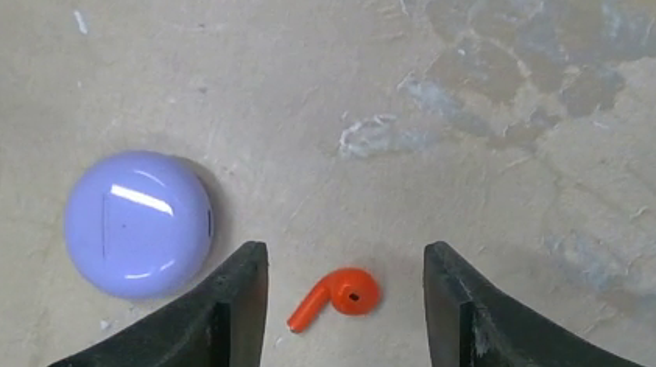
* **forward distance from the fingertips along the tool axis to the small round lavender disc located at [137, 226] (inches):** 1.3
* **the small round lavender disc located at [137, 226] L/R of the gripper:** left
